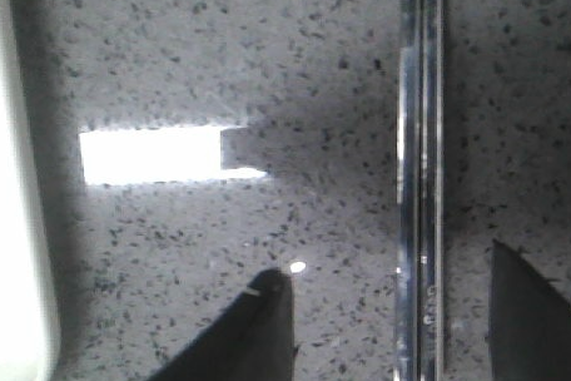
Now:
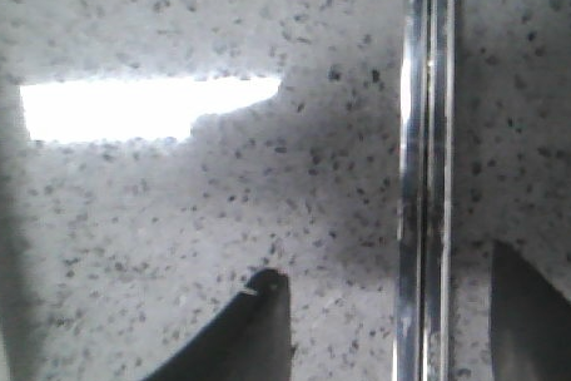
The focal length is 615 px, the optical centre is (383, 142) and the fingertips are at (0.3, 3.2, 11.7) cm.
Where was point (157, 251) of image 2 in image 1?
[191, 220]
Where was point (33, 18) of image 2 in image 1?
[92, 20]
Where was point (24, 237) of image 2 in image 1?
[76, 210]
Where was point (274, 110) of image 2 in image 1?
[292, 96]
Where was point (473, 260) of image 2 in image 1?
[463, 224]
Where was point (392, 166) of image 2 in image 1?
[392, 142]
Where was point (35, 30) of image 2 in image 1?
[93, 31]
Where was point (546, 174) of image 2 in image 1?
[522, 147]
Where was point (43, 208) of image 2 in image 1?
[93, 185]
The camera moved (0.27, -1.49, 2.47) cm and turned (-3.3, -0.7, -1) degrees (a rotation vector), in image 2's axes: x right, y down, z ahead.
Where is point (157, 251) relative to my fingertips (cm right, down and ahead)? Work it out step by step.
Match in image 1: (191, 220)
Lens distortion: small
Corrected for the turn = (191, 220) rotated by (3.3, 0.7, 1) degrees = (199, 181)
Shift in y = 181 − 251 = -70 px
Pixels from centre = 181 − 142 = 39 px
Depth = (focal length × move down − pixels from centre × move ahead) ÷ shift = (615 × (-1.49) − 39 × 2.47) ÷ (-70) = (-916.35 − 96.33) ÷ (-70) = -1012.68 ÷ (-70) = 14.5 cm
Right of the camera = (x − centre x) × depth ÷ focal length = (157 − 383) × 14.5 ÷ 615 = -5.3 cm
Down from the camera = (y − centre y) × depth ÷ focal length = (251 − 142) × 14.5 ÷ 615 = 2.6 cm
Offset = (right, down, depth) − fingertips = (-5.3, 2.6, 14.5) − (0.3, 3.2, 11.7) = (-5.6, -0.6, 2.8) cm
Between the fingers? no
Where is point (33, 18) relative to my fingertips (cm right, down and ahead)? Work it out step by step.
Match in image 1: (92, 20)
Lens distortion: small
Corrected for the turn = (92, 20) rotated by (3.3, 0.7, 1) degrees = (100, -22)
Shift in x = 100 − 33 = 67 px
Pixels from centre = 100 − 383 = -283 px
Depth = (focal length × move right − pixels from centre × move ahead) ÷ shift = (615 × 0.27 − (-283) × 2.47) ÷ 67 = (166.05 − (-699.01)) ÷ 67 = 865.06 ÷ 67 = 12.9 cm
Right of the camera = (x − centre x) × depth ÷ focal length = (33 − 383) × 12.9 ÷ 615 = -7.3 cm
Down from the camera = (y − centre y) × depth ÷ focal length = (18 − 142) × 12.9 ÷ 615 = -2.6 cm
Offset = (right, down, depth) − fingertips = (-7.3, -2.6, 12.9) − (0.3, 3.2, 11.7) = (-7.6, -5.8, 1.2) cm
Between the fingers? no
